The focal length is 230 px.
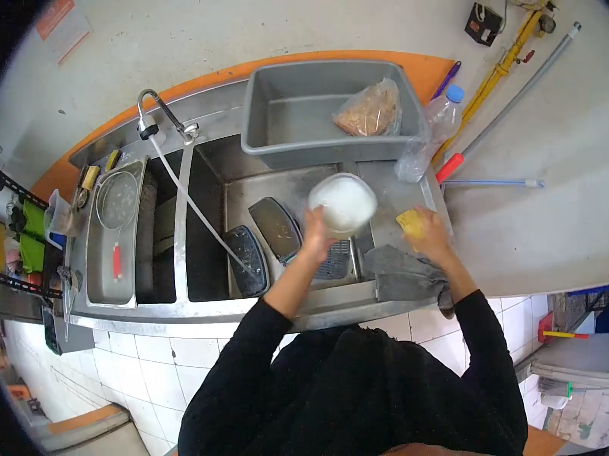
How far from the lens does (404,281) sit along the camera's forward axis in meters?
0.506

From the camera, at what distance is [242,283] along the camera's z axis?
2.591 ft

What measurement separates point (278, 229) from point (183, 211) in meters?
0.360

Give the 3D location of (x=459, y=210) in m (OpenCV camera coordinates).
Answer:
(0.764, -0.091, 0.974)

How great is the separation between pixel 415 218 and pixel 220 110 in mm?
716

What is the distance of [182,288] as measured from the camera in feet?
1.825

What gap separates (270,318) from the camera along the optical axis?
0.407m

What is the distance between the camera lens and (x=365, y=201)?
50.4cm

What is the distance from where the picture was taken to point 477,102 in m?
0.559

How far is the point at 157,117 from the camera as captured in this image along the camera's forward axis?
0.635 m

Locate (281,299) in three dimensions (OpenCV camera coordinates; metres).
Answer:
(-0.041, 0.122, 0.383)

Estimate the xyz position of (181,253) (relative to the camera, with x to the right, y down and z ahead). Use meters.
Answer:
(-0.344, 0.070, 0.582)

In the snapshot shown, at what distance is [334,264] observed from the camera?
0.848 m

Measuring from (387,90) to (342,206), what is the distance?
407mm

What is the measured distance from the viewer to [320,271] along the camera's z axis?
2.792 feet

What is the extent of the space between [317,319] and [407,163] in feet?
1.434

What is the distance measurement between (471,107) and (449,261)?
2.014 ft
